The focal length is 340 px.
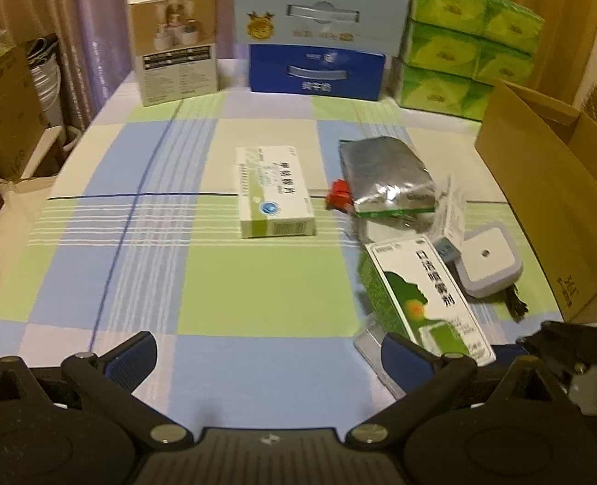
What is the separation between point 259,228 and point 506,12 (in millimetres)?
567

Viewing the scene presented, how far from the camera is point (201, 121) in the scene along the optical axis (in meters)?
0.47

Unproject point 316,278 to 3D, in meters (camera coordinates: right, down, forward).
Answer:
(0.016, 0.032, 0.307)

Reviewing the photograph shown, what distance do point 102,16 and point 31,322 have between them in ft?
4.86

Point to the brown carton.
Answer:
(549, 179)

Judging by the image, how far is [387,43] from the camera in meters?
0.49

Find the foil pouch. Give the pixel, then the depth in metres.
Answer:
[388,174], 0.326 metres

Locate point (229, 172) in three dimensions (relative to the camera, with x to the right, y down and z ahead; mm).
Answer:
(-81, -84, 399)

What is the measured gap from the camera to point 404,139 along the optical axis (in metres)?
0.49

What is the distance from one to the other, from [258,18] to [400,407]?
21.61 inches

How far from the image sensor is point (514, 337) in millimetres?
277

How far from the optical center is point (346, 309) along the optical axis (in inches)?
11.29

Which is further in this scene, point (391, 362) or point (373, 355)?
point (373, 355)

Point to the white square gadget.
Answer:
(487, 262)

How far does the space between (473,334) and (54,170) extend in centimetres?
141.7

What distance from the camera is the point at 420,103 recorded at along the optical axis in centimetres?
55.9

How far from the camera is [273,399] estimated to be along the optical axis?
0.750 ft

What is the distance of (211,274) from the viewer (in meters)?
0.30

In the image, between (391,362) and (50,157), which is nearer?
(391,362)

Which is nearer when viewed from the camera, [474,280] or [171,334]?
[171,334]
